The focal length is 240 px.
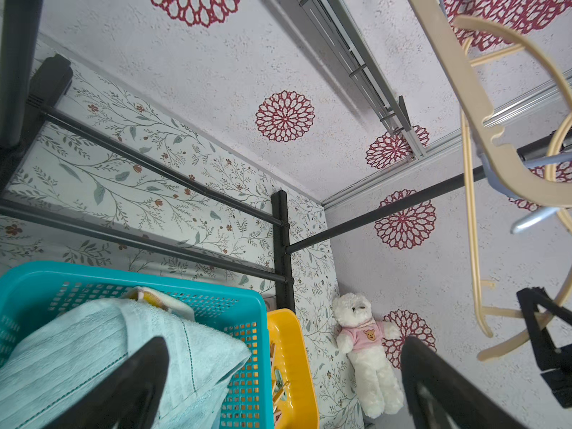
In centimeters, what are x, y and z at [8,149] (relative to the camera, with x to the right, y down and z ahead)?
(-36.3, -8.0, 31.5)

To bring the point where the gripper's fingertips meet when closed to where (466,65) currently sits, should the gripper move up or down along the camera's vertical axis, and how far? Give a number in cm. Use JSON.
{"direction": "up", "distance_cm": 15.8}

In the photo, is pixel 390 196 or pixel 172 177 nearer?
pixel 172 177

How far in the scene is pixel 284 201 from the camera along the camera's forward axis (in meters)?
0.752

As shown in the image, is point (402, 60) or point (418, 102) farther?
point (418, 102)

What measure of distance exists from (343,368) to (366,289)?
28.3 cm

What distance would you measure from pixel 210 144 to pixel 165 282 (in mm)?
404

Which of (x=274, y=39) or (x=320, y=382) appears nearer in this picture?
(x=274, y=39)

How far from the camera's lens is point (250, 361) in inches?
16.43

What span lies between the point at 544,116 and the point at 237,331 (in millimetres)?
955

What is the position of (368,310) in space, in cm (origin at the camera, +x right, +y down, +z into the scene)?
(26.3, 28.8, 77.1)

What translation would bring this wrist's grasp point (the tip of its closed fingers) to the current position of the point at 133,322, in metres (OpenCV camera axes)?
(-0.166, 0.060, 0.167)

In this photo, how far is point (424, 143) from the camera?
0.731 meters

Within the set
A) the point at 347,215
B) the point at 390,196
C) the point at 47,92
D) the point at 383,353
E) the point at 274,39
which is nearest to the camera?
the point at 47,92

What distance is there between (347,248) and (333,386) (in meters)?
0.475

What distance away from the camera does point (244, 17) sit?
0.475 meters

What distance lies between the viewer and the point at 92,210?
390 mm

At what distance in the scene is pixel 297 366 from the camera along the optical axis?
0.541 m

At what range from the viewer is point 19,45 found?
21.6cm

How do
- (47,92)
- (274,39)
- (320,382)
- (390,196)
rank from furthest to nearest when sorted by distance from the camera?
(390,196), (320,382), (274,39), (47,92)

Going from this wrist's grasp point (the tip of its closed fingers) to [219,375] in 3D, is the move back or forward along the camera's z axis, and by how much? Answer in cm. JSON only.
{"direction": "back", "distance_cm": 2.0}

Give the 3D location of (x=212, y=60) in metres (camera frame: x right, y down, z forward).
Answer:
(-0.164, -0.324, 0.538)

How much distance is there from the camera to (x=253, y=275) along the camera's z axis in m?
0.588

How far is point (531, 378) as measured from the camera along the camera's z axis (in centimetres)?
56.3

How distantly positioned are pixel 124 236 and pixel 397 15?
0.636m

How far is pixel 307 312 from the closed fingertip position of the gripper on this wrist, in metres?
0.629

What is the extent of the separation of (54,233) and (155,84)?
389 mm
